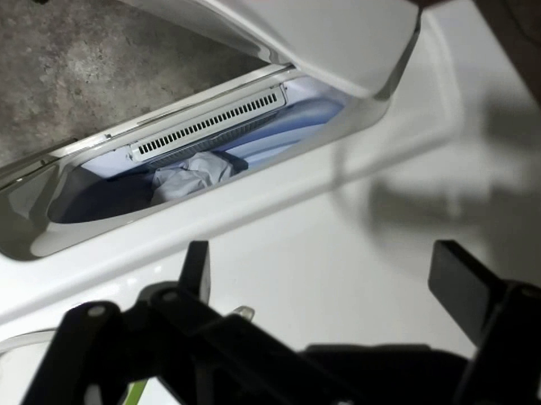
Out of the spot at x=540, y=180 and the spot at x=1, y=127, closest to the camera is the spot at x=540, y=180.
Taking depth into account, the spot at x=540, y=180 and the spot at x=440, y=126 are 4.4 inches apart.
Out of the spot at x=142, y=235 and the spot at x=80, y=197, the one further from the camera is the spot at x=80, y=197.
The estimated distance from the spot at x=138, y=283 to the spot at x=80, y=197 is 15.9 inches.
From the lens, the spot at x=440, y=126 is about 16.7 inches away.
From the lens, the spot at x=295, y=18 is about 15.0 inches away.
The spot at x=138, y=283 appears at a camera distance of 15.3 inches.
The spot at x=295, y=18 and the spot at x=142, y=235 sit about 10.0 inches from each other.
